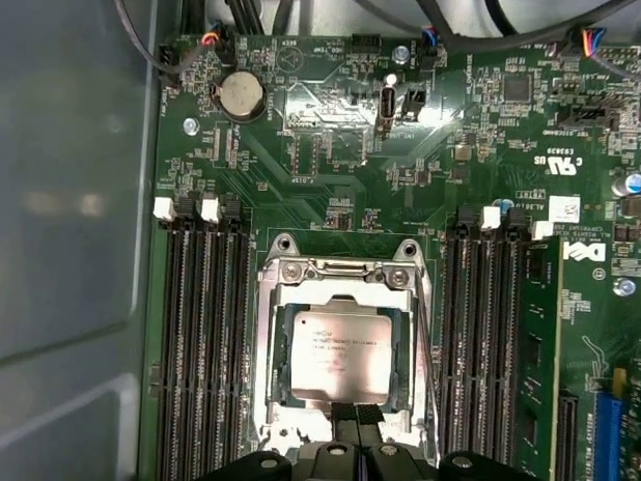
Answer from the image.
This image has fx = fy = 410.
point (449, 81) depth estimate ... 18 cm.
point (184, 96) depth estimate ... 19 cm.
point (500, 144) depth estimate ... 18 cm.
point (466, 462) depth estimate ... 10 cm.
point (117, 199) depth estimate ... 17 cm.
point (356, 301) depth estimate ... 18 cm.
